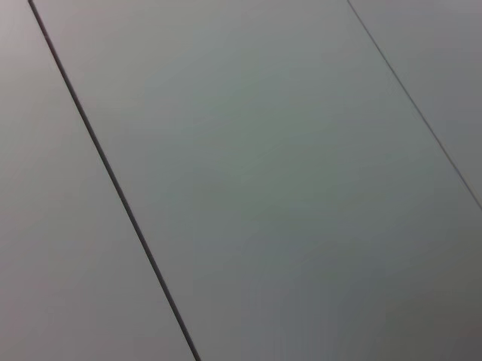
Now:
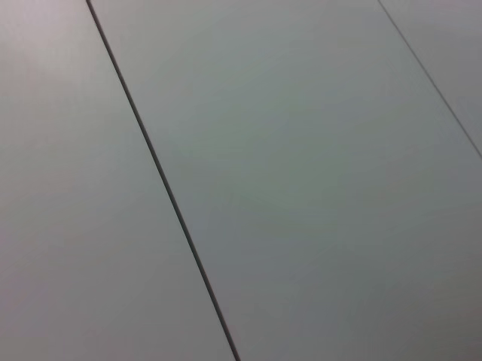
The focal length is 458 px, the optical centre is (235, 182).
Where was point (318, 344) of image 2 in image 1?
[266, 315]
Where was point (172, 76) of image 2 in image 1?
[104, 38]
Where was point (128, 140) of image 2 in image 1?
[55, 108]
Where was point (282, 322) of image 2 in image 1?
[229, 295]
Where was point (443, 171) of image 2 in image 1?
[388, 137]
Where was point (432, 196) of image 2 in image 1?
[377, 163]
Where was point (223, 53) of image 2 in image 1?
[160, 15]
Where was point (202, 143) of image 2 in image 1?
[140, 111]
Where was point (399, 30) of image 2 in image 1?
out of view
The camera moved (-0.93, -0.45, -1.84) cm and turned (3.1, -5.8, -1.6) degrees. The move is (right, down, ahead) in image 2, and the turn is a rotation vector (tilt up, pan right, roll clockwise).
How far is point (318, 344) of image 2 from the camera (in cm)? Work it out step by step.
Match in image 1: (266, 315)
Lens distortion: small
Without the rotation = (266, 315) rotated by (-3.1, 5.8, 1.6) degrees = (310, 346)
Parallax in x = 310 - 318 = -8 px, too small to triangulate
Estimated depth: about 38.2 cm
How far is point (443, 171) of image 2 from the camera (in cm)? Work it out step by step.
Match in image 1: (388, 137)
Lens distortion: small
Without the rotation = (388, 137) rotated by (-3.1, 5.8, 1.6) degrees = (442, 166)
Parallax in y = 166 - 171 = -5 px, too small to triangulate
Estimated depth: about 49.8 cm
